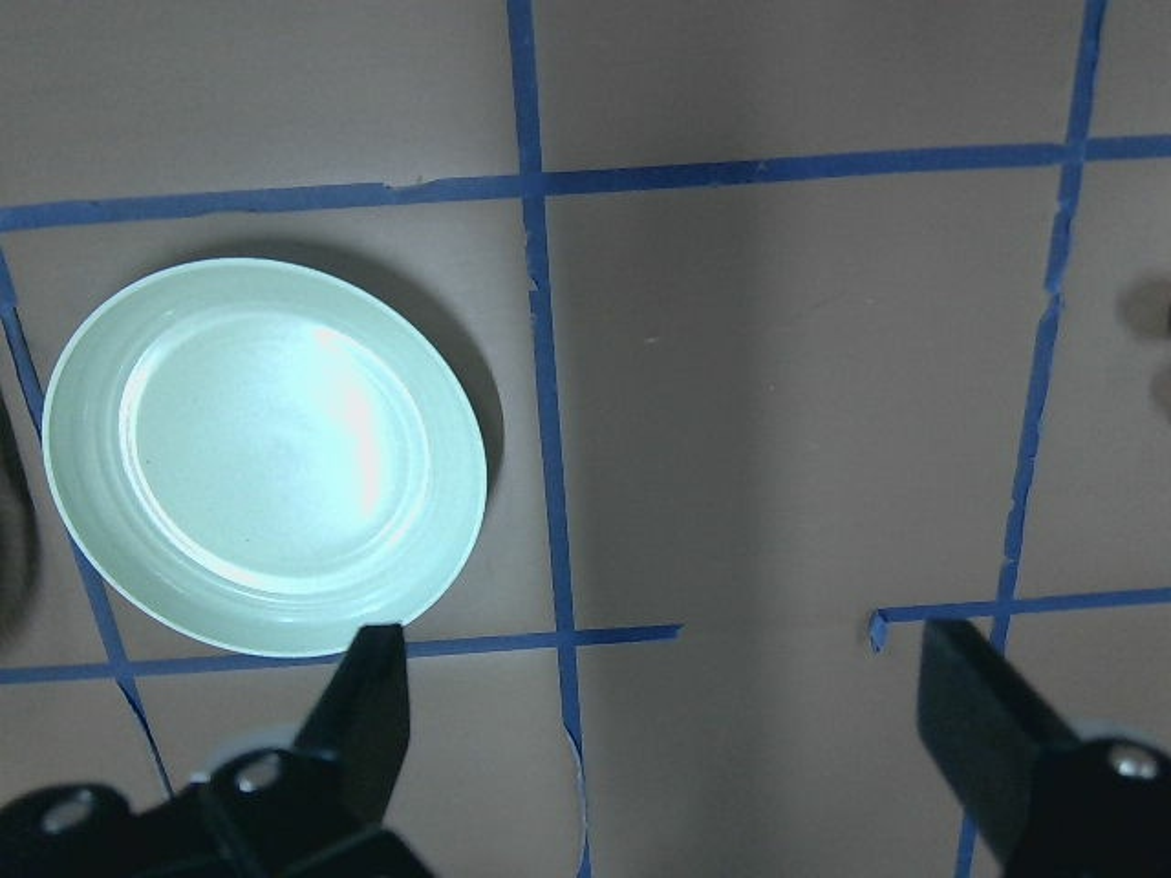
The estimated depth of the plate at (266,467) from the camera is 407 mm.
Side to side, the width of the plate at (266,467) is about 194 mm.
